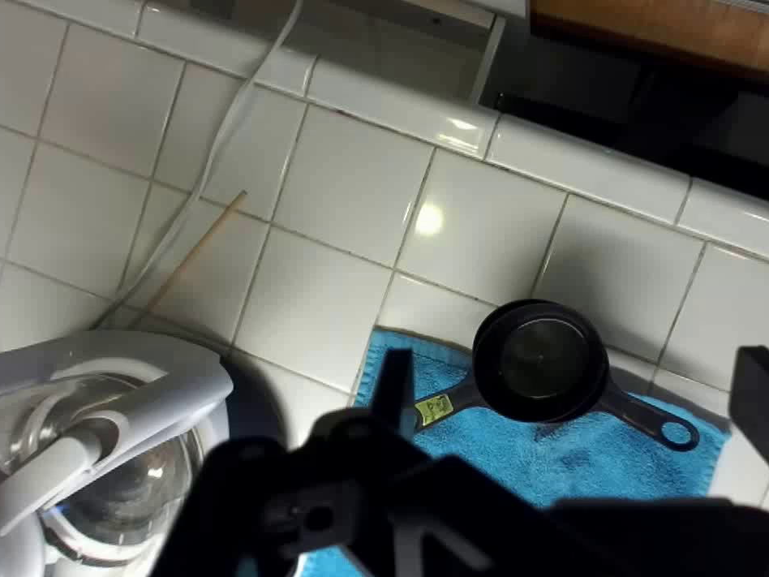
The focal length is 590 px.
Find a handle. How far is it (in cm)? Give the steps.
Location: (644, 416)
Opposite edges: (602, 394), (697, 444)
Span in the image = sqrt((697 - 602)**2 + (444 - 394)**2) = 107 px
Real span ~ 8.3 cm
Distance = focal length * real span / span in the image = 590 * 8.3 / 107 = 45.8 cm
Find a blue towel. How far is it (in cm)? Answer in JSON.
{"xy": [586, 457], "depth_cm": 46.9}
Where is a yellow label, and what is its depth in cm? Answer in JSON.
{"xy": [436, 408], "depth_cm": 44.2}
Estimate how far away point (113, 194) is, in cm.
52.0
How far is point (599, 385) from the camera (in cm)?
42.9
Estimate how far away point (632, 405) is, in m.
0.43
